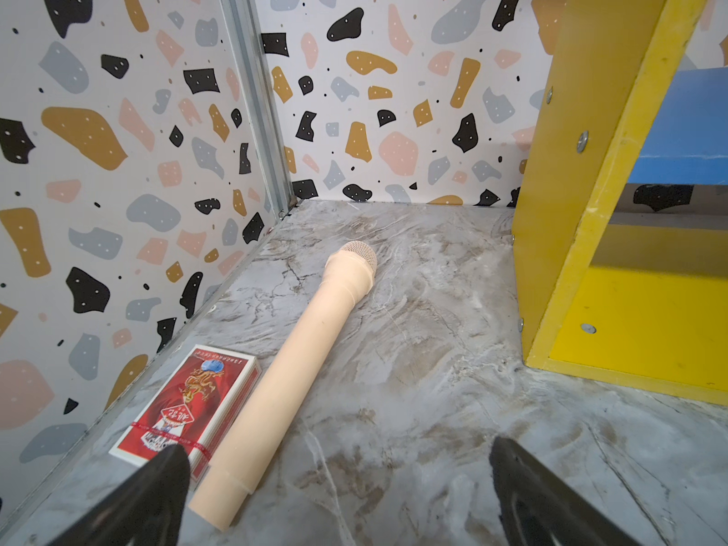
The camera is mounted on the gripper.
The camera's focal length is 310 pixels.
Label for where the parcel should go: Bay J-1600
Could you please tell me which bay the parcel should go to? Bay J-1600
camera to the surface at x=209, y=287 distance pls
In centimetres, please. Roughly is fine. about 40 cm
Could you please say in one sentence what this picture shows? A beige, microphone-shaped stick lies beside a red and white box on a grey marbled surface, with a yellow and blue shelf unit to the right.
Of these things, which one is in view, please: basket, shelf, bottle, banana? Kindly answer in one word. Shelf
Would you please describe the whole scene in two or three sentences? A grey marbled surface meets white walls patterned with black, grey, pink and mustard shapes. A long beige stick with a rounded, mesh-like end lies next to a red and white box that has a band around it. On the right is a yellow unit with a blue shelf, and dark gripper fingers show at the bottom edge.
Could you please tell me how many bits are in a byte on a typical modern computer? Eight bits
